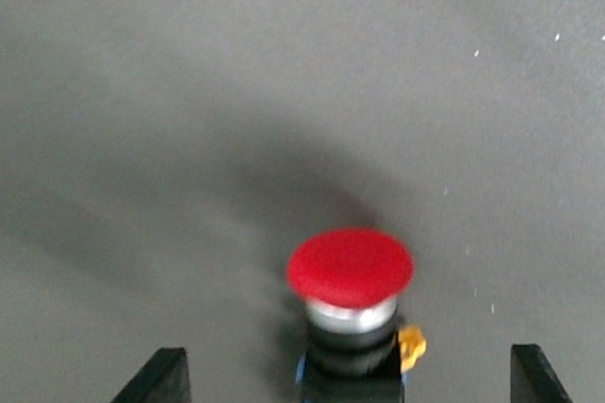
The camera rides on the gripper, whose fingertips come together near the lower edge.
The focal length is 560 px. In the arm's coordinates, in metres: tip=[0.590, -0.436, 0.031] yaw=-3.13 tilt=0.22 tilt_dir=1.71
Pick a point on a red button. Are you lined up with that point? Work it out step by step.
Red button: pixel (348, 267)
Where the gripper would land: (353, 359)
Error right in the picture ≈ -0.001 m
Error up in the picture ≈ 0.029 m
Picture right, in the arm's axes = (cos(yaw), sin(yaw)) = (cos(-3.13), sin(-3.13)) = (-1.000, -0.012)
Picture up, in the arm's axes = (-sin(yaw), cos(yaw)) = (0.012, -1.000)
Move = error right · picture right + error up · picture up = -0.001 · (-1.000, -0.012) + 0.029 · (0.012, -1.000) = (0.001, -0.029) m
Goal = tip + move = (0.590, -0.436) + (0.001, -0.029) = (0.591, -0.465) m
Length of the move = √(0.001² + (-0.029)²) = 0.029 m
Lined up (within 0.02 m)? 0.029 ≥ 0.02, so no
